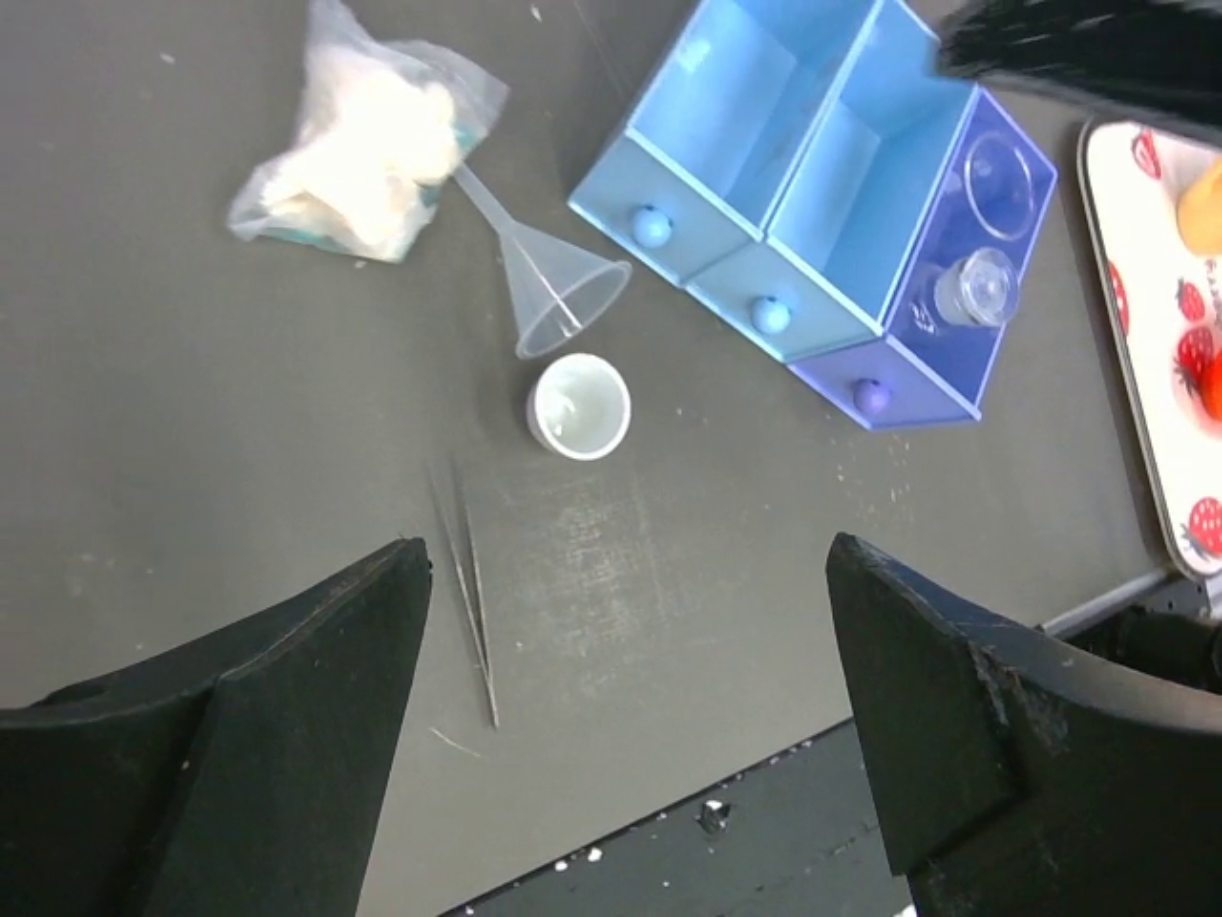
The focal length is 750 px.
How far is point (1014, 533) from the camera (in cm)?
49.3
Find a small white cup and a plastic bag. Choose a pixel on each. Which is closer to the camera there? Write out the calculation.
Small white cup: at (579, 405), depth ≈ 35.0 cm
Plastic bag: at (392, 115), depth ≈ 30.2 cm
Comparison: 30.2 < 35.0
Closer to the camera: plastic bag
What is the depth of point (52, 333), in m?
0.277
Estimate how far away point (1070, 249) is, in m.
0.537
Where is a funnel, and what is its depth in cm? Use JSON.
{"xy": [562, 285], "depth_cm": 31.3}
